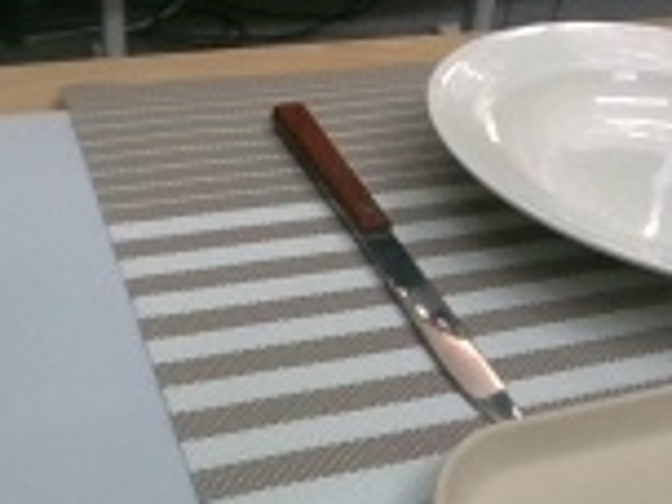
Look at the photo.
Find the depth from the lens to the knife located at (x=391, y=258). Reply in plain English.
Approximately 34.3 cm.

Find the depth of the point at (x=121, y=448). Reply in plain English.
Approximately 26.4 cm.

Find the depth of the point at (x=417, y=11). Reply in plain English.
Approximately 226.2 cm.

